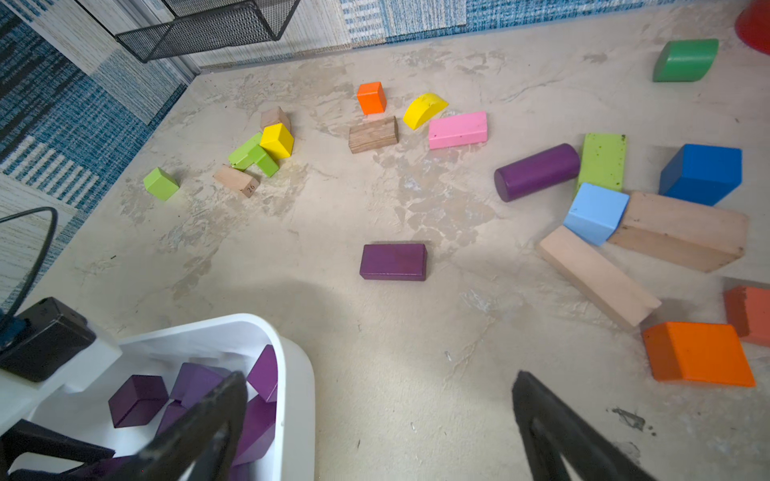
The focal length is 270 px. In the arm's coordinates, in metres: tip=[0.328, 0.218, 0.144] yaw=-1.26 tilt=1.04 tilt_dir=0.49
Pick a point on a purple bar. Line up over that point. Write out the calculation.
Purple bar: pixel (389, 261)
Going straight down, the gripper lands at: (433, 405)
Offset right in the picture ≈ -0.027 m
Offset up in the picture ≈ 0.105 m
Picture right, in the arm's axes = (cos(yaw), sin(yaw)) = (cos(-1.26), sin(-1.26)) = (0.306, -0.952)
Picture up, in the arm's axes = (-sin(yaw), cos(yaw)) = (0.952, 0.306)
Move = offset right · picture right + offset up · picture up = -0.027 · (0.306, -0.952) + 0.105 · (0.952, 0.306) = (0.092, 0.058) m
New position = tip + move = (0.328, 0.218) + (0.092, 0.058) = (0.420, 0.276) m
Length of the move = √(0.092² + 0.058²) = 0.109 m
Already lined up (within 0.02 m)? 0.109 ≥ 0.02, so no
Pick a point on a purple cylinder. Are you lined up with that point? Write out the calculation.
Purple cylinder: pixel (541, 171)
Going straight down, the gripper lands at: (433, 405)
Offset right in the picture ≈ 0.111 m
Offset up in the picture ≈ 0.158 m
Picture right, in the arm's axes = (cos(yaw), sin(yaw)) = (cos(-1.26), sin(-1.26)) = (0.306, -0.952)
Picture up, in the arm's axes = (-sin(yaw), cos(yaw)) = (0.952, 0.306)
Move = offset right · picture right + offset up · picture up = 0.111 · (0.306, -0.952) + 0.158 · (0.952, 0.306) = (0.184, -0.057) m
New position = tip + move = (0.328, 0.218) + (0.184, -0.057) = (0.512, 0.161) m
Length of the move = √(0.184² + (-0.057)²) = 0.193 m
Lined up (within 0.02 m)? 0.193 ≥ 0.02, so no
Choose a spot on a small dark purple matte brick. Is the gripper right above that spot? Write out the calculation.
Small dark purple matte brick: pixel (140, 398)
Going straight down, the gripper lands at: (433, 405)
Offset right in the picture ≈ -0.258 m
Offset up in the picture ≈ 0.004 m
Picture right, in the arm's axes = (cos(yaw), sin(yaw)) = (cos(-1.26), sin(-1.26)) = (0.306, -0.952)
Picture up, in the arm's axes = (-sin(yaw), cos(yaw)) = (0.952, 0.306)
Move = offset right · picture right + offset up · picture up = -0.258 · (0.306, -0.952) + 0.004 · (0.952, 0.306) = (-0.075, 0.247) m
New position = tip + move = (0.328, 0.218) + (-0.075, 0.247) = (0.253, 0.465) m
Length of the move = √((-0.075)² + 0.247²) = 0.258 m
Lined up (within 0.02 m)? 0.258 ≥ 0.02, so no
